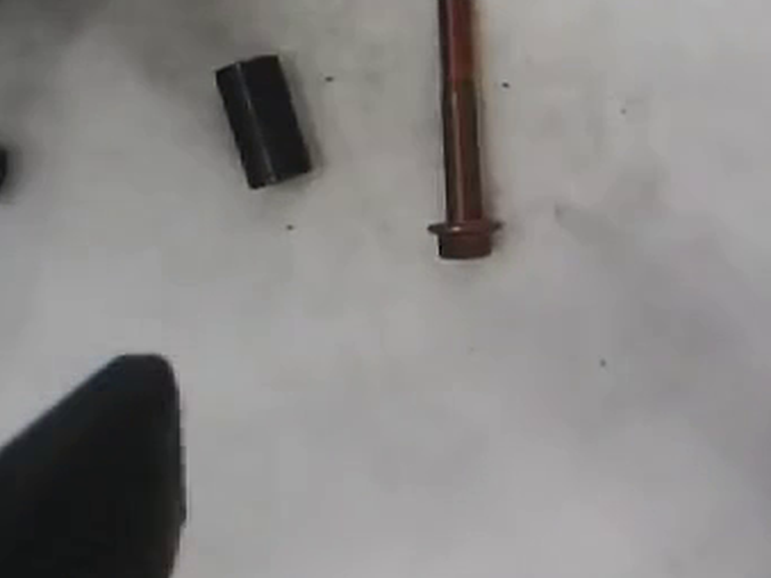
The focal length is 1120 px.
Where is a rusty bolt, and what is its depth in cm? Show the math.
Pixel: (467, 235)
Endpoints: (463, 260), (473, 17)
Size in pixels = √((473 − 463)² + (260 − 17)²) = 243 px
True size ≈ 6.6 cm
Distance from the camera = focal length × true size ÷ size in pixels = 1120 × 6.6 ÷ 243 = 30.4 cm
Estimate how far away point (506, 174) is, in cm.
30.6
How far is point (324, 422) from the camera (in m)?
0.313
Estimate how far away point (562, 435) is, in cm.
30.7
